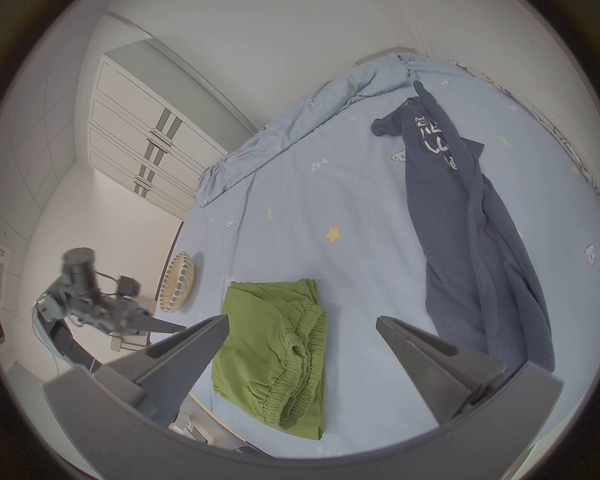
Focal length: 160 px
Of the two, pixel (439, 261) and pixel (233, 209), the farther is pixel (233, 209).
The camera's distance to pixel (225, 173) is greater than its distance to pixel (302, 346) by 652 mm.
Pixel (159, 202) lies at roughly 1758 mm from the camera.
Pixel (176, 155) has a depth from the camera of 1172 mm.
